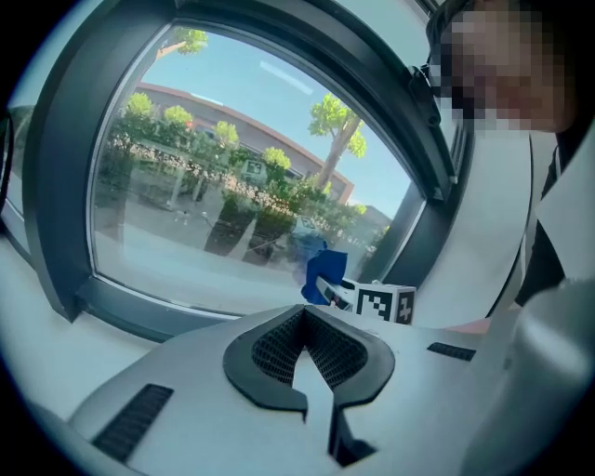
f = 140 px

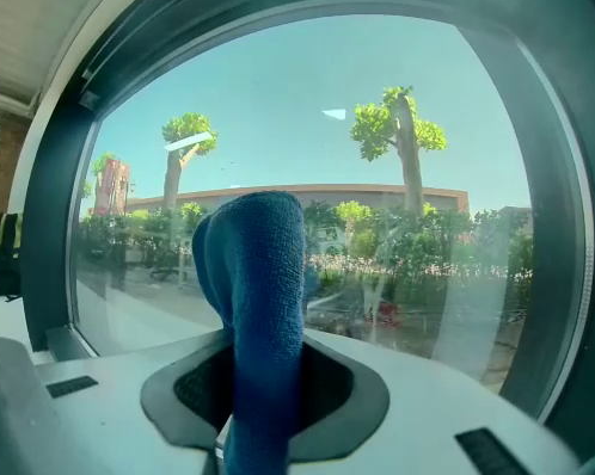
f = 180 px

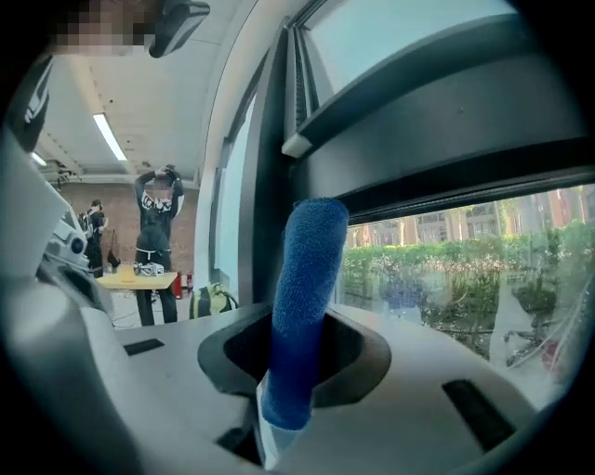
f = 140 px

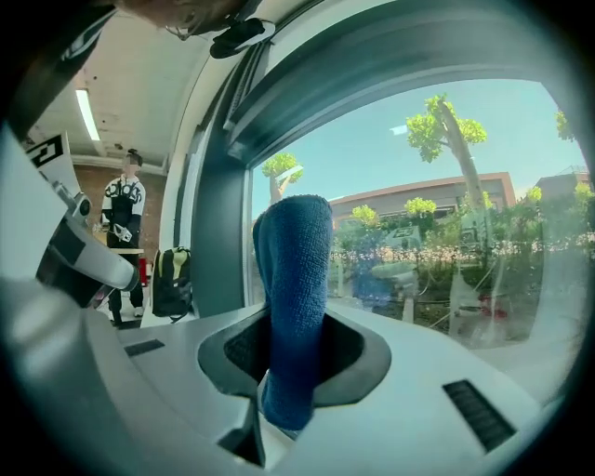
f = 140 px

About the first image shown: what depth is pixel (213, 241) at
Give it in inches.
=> About 11 in
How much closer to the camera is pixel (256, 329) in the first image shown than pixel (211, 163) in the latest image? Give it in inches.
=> 10 in
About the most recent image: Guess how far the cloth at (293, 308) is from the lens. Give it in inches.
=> About 3 in
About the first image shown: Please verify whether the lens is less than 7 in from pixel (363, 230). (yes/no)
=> No
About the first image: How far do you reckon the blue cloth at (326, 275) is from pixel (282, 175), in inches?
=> About 9 in
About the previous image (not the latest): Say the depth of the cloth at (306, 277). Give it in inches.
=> About 3 in
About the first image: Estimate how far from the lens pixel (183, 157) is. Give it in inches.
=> About 8 in
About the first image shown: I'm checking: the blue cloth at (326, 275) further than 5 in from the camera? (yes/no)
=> Yes
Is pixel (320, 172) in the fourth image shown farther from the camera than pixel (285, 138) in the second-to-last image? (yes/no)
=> Yes
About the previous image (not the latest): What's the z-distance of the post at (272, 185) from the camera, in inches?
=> About 6 in
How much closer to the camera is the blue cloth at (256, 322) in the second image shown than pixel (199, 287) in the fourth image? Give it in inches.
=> 8 in
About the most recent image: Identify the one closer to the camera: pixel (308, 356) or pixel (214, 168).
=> Pixel (308, 356)
